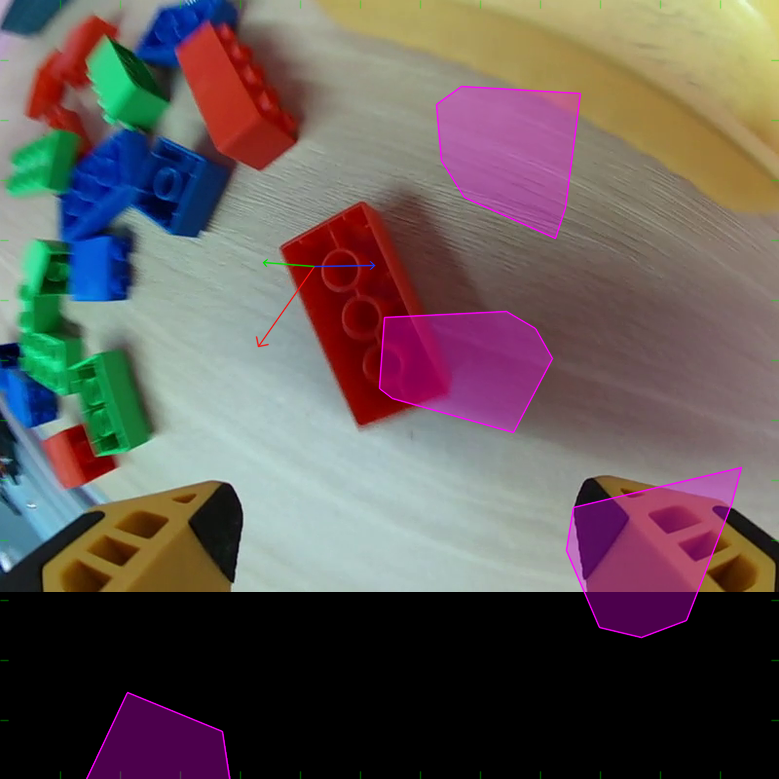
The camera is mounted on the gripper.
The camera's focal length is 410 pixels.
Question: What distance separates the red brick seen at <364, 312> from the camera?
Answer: Roughly 0.127 meters

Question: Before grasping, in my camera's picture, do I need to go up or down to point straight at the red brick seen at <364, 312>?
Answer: Up

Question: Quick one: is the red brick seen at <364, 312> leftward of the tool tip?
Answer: Yes

